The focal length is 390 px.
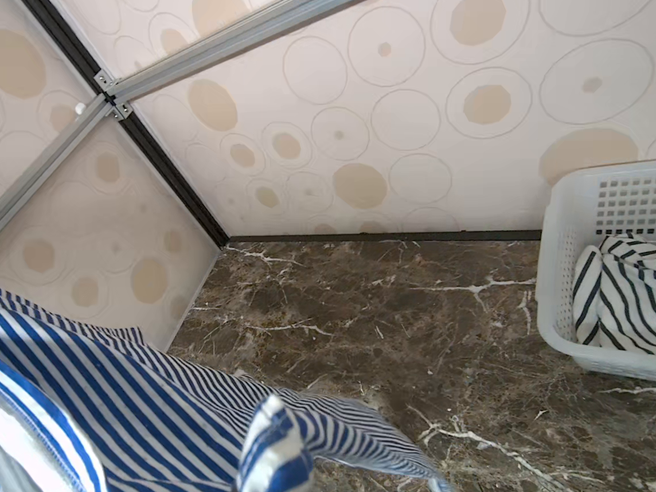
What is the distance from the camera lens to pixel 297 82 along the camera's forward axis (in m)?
0.65

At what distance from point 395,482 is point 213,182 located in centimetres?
68.4

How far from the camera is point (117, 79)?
73.8 cm

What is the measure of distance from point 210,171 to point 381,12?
48.7 cm

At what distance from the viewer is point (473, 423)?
0.53 metres

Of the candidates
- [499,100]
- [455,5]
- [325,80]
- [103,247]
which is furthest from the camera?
[103,247]

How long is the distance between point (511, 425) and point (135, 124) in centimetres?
84.5

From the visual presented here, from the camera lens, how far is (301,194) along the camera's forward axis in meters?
0.84

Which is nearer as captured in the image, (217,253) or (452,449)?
(452,449)

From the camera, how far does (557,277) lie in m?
0.52

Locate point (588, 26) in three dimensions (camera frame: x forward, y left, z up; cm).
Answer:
(49.8, -27.6, 22.0)

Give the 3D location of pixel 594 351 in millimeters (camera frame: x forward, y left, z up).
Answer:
(434, -262, -102)

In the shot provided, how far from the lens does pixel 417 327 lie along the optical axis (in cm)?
64.6

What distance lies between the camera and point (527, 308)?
23.86 inches

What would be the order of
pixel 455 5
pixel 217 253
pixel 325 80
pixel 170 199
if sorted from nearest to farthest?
pixel 455 5 → pixel 325 80 → pixel 170 199 → pixel 217 253

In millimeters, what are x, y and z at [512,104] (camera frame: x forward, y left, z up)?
(584, -239, 172)

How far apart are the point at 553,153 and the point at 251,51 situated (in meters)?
0.47

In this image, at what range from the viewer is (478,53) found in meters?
0.55

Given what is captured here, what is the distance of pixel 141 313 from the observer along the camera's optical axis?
0.83 meters

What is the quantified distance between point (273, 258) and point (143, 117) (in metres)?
0.41

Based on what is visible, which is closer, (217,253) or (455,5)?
(455,5)

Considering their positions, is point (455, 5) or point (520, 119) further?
point (520, 119)

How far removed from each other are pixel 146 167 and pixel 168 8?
34.8cm
